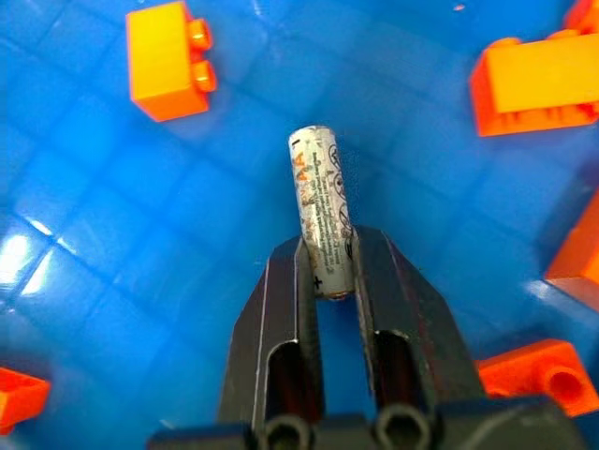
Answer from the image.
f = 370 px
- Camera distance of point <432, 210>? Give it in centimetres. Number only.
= 11.5
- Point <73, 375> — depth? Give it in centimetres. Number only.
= 12.1
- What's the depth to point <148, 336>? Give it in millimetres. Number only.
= 121
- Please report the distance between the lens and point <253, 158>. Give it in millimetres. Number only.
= 127
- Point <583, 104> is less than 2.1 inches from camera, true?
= nope
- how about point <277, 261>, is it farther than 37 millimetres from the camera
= yep
